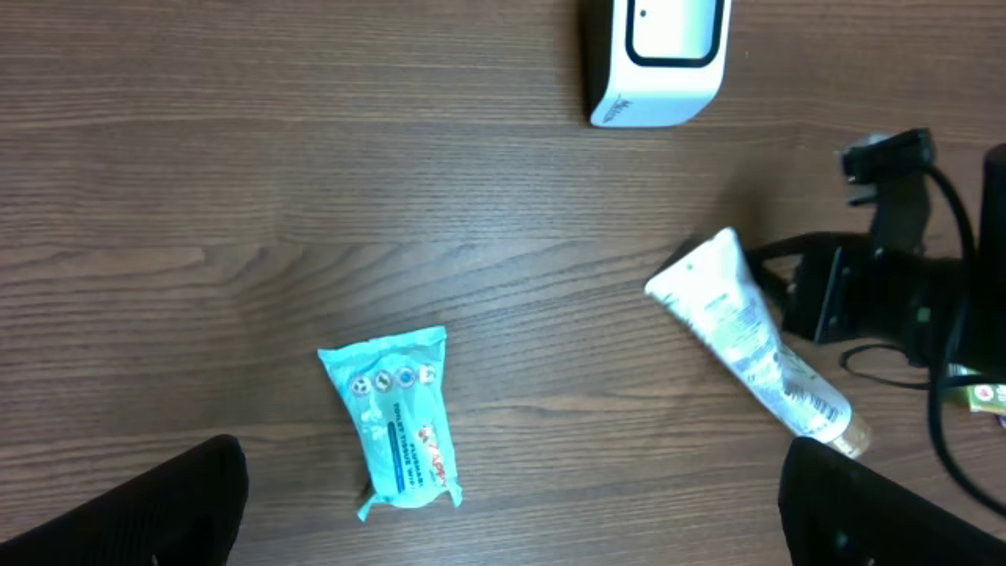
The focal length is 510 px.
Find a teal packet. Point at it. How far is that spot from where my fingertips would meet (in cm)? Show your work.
Where the fingertips would meet: pixel (501, 465), depth ≈ 9.5 cm
Teal packet: pixel (385, 370), depth ≈ 35.0 cm
Ahead = object depth - fingertip depth = 35.0 - 9.5 = 25.5 cm
Right of the fingertips ≈ -8.2 cm
Down from the fingertips ≈ 2.5 cm
Straight-line distance = √(ahead² + right² + down²) = √(25.5² + (-8.2)² + 2.5²) = 26.9 cm
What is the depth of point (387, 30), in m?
0.38
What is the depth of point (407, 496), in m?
0.34
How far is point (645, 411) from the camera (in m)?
0.41
